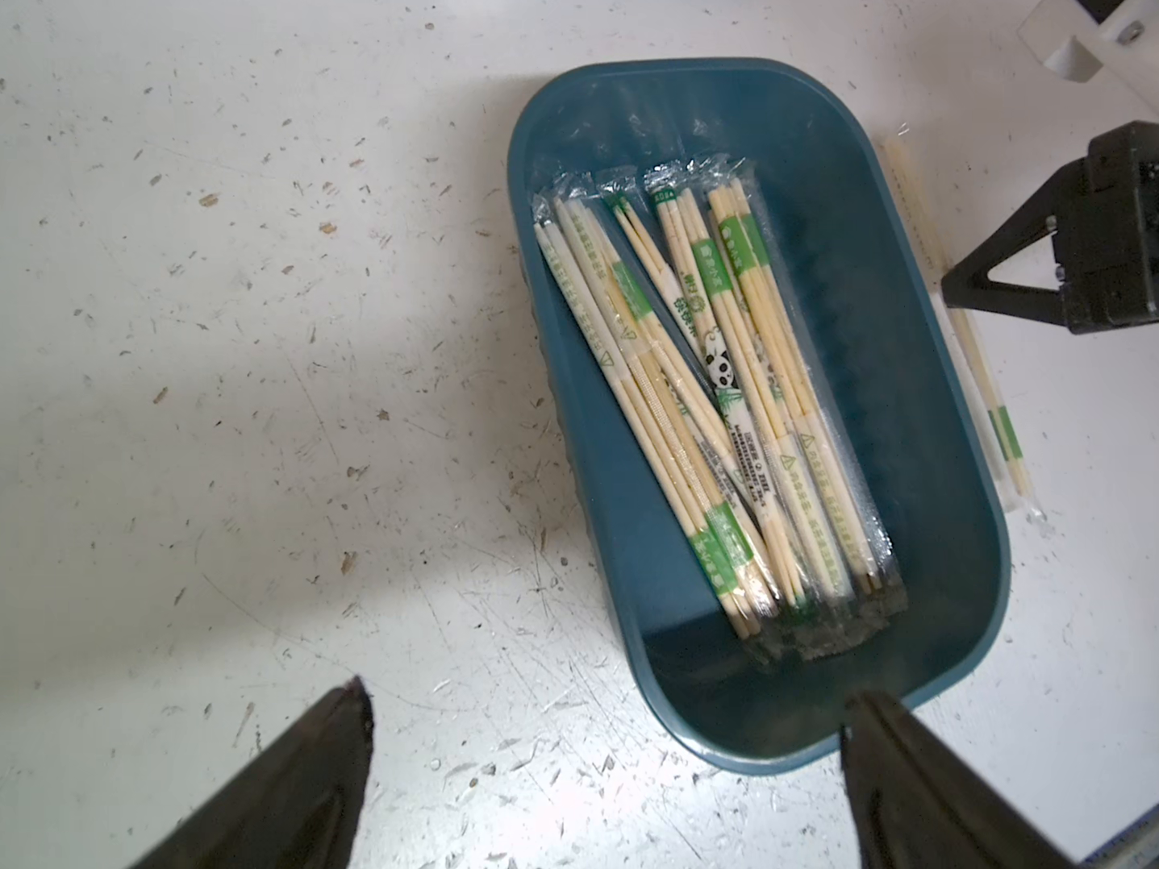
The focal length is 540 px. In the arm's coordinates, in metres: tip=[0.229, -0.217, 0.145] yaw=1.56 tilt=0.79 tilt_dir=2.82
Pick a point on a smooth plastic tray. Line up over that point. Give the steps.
Smooth plastic tray: pixel (652, 112)
Spot straight below the gripper: (513, 633)
Error right in the image ~ 0.044 m
Error up in the image ~ 0.203 m
Image right, in the arm's axes = (cos(yaw), sin(yaw)) = (cos(1.56), sin(1.56)) = (0.011, 1.000)
Image up, in the arm's axes = (-sin(yaw), cos(yaw)) = (-1.000, 0.011)
Move = error right * image right + error up * image up = 0.044 * (0.011, 1.000) + 0.203 * (-1.000, 0.011) = (-0.203, 0.046) m
Target = tip + move = (0.229, -0.217) + (-0.203, 0.046) = (0.026, -0.171) m
Length of the move = sqrt((-0.203)**2 + 0.046**2) = 0.208 m
Lined up already (within 0.02 m)? 0.208 >= 0.02, so no
